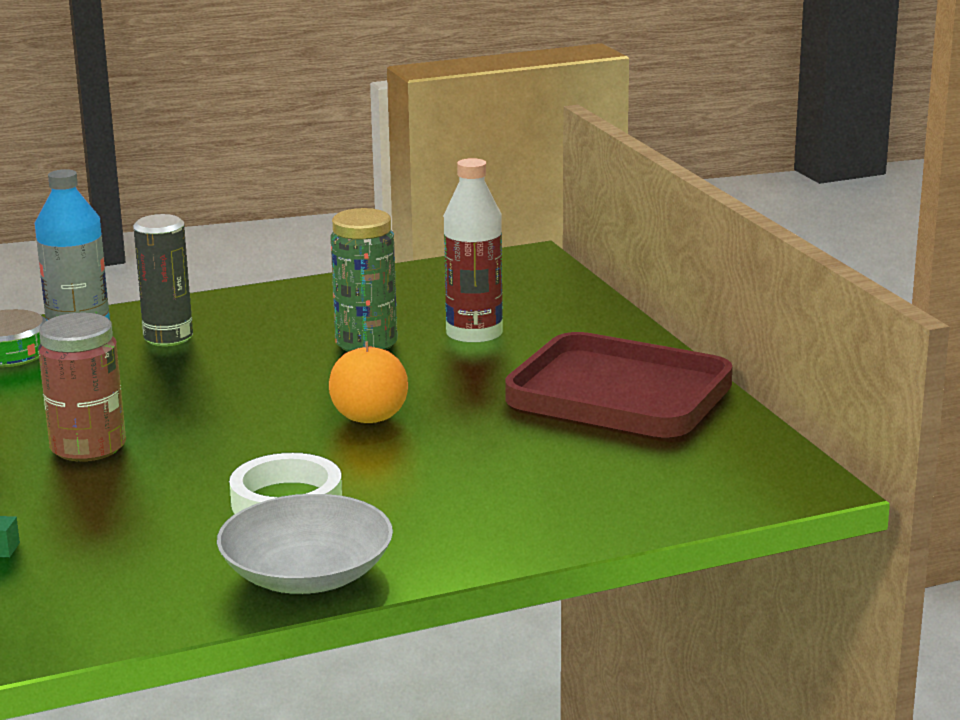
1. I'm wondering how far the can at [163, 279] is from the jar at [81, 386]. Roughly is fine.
1 ft.
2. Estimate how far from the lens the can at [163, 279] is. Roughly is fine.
6 ft.
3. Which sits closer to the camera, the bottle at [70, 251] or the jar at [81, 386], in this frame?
The jar.
